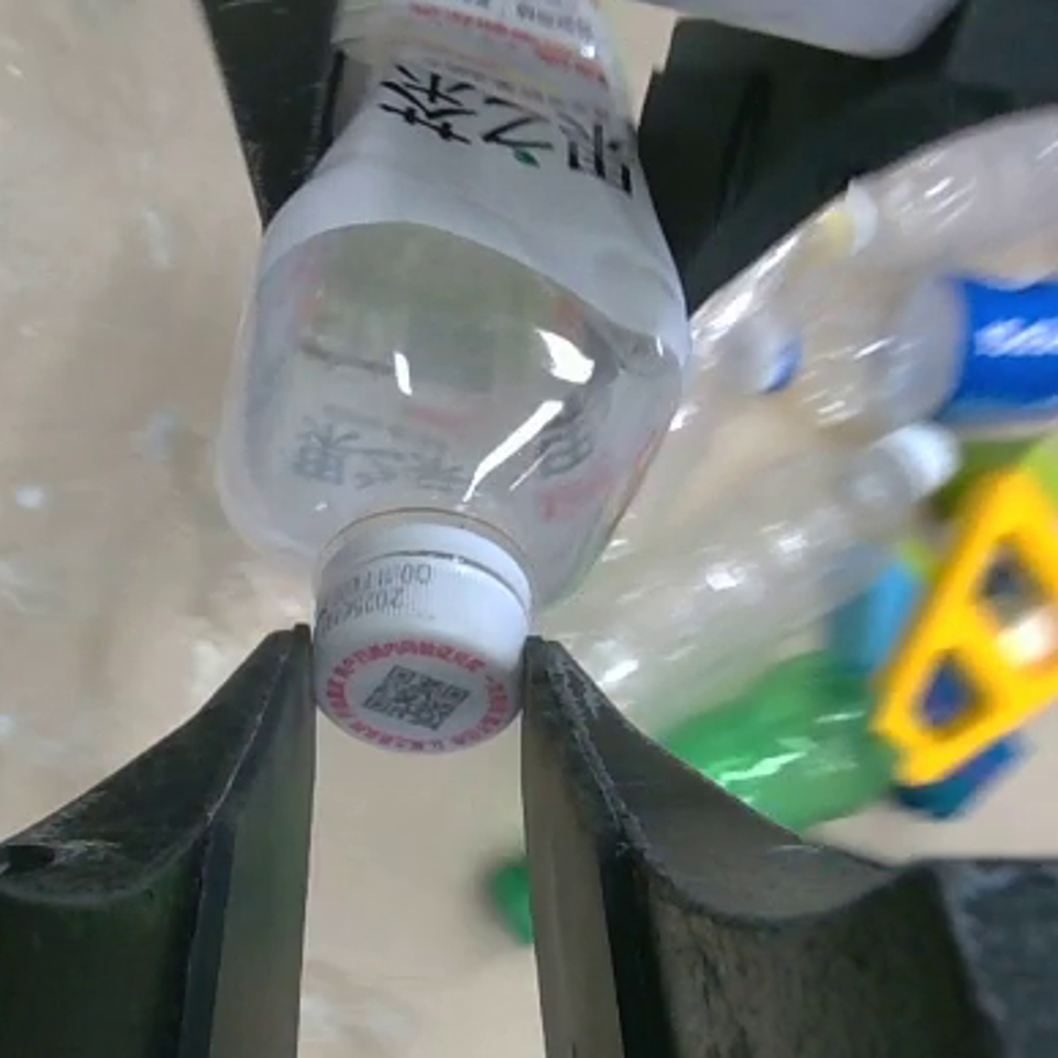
Question: If the robot clears objects from left to right in the image, which does it pick first, the white cap seen at (424, 601) or the green bottle seen at (786, 748)?
Answer: The white cap.

Question: Which would a vertical shutter slit moving right-to-left across the frame expose last, the white cap seen at (424, 601) or the green bottle seen at (786, 748)?
Answer: The white cap.

